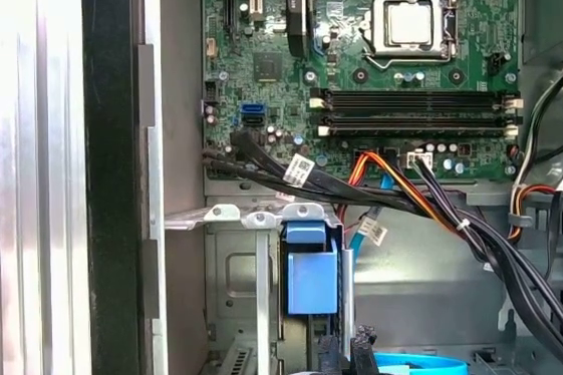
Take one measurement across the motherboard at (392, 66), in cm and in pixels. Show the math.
Physical size ≈ 24.5 cm
Edges: (204, 66), (517, 66)
Apparent size = 517 - 204 = 313 px
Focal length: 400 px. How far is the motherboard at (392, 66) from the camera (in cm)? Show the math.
Depth = focal length × physical size / apparent size = 400 × 24.5 / 313 = 31.3 cm
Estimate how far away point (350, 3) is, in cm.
30.6
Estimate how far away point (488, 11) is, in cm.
30.9
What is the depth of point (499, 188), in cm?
32.3
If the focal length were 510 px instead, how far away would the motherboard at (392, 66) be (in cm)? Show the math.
Depth = focal length × physical size / apparent size = 510 × 24.5 / 313 = 39.9 cm
